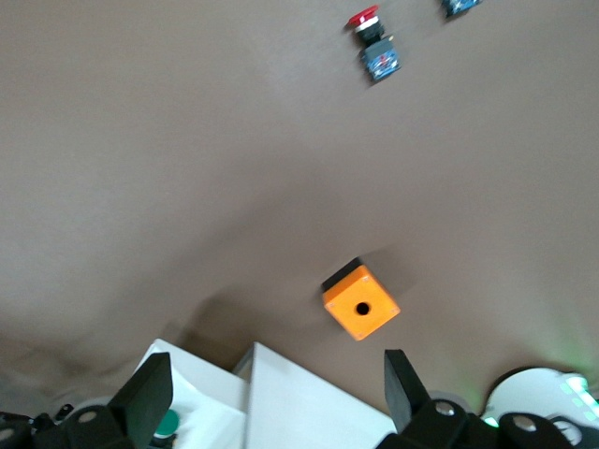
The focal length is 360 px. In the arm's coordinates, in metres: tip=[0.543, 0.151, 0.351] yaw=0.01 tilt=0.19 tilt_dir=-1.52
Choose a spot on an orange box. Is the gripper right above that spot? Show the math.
Orange box: pixel (354, 296)
Where the gripper would land: (289, 191)
Offset right in the picture ≈ 0.087 m
Offset up in the picture ≈ -0.133 m
Picture right, in the arm's axes = (cos(yaw), sin(yaw)) = (cos(0.01), sin(0.01)) = (1.000, 0.010)
Picture up, in the arm's axes = (-sin(yaw), cos(yaw)) = (-0.010, 1.000)
Move = offset right * picture right + offset up * picture up = 0.087 * (1.000, 0.010) + (-0.133) * (-0.010, 1.000) = (0.088, -0.132) m
New position = tip + move = (0.543, 0.151) + (0.088, -0.132) = (0.631, 0.019) m
Distance to move = sqrt(0.088^2 + (-0.132)^2) = 0.159 m
Lined up (within 0.02 m)? 0.159 >= 0.02, so no
